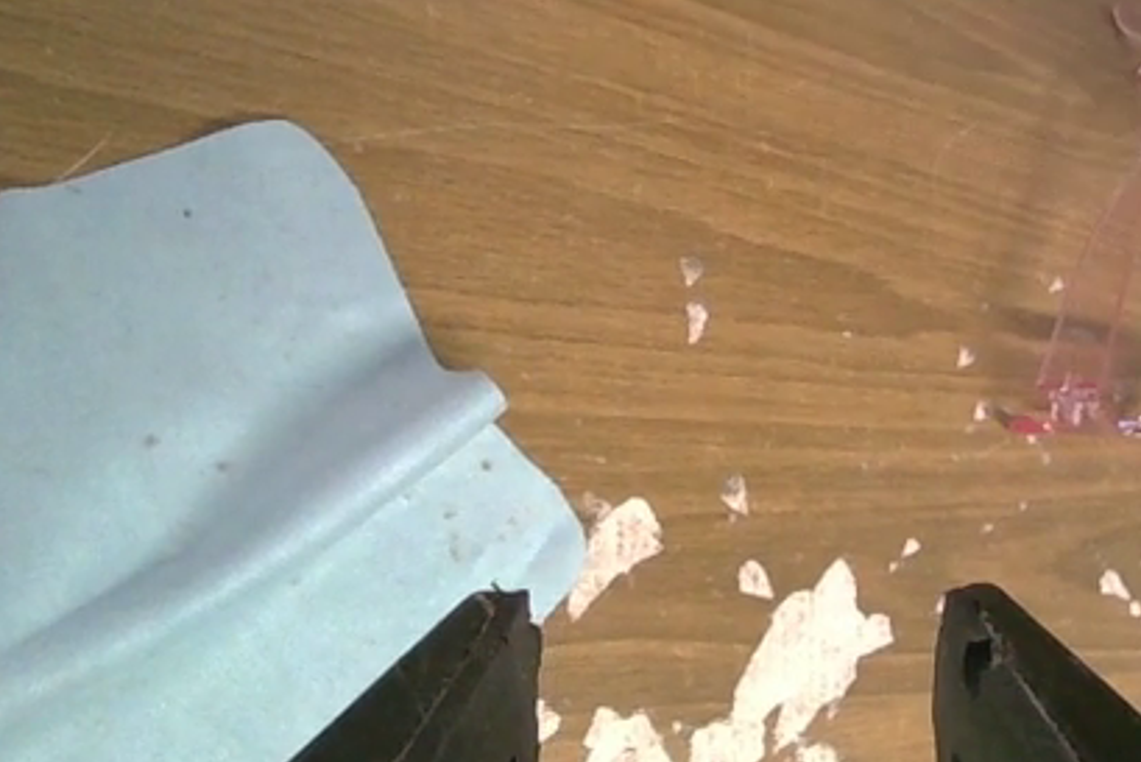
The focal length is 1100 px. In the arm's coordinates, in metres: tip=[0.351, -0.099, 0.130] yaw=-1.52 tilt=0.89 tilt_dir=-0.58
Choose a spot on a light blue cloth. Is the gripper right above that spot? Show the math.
Light blue cloth: at (221, 484)
Where the gripper would land: (341, 596)
Offset right in the picture ≈ -0.022 m
Offset up in the picture ≈ 0.018 m
Picture right, in the arm's axes = (cos(yaw), sin(yaw)) = (cos(-1.52), sin(-1.52)) = (0.051, -0.999)
Picture up, in the arm's axes = (-sin(yaw), cos(yaw)) = (0.999, 0.051)
Move = offset right * picture right + offset up * picture up = -0.022 * (0.051, -0.999) + 0.018 * (0.999, 0.051) = (0.017, 0.023) m
New position = tip + move = (0.351, -0.099) + (0.017, 0.023) = (0.368, -0.076) m
Length of the move = sqrt(0.017^2 + 0.023^2) = 0.029 m
Lined up (within 0.02 m)? 0.029 >= 0.02, so no
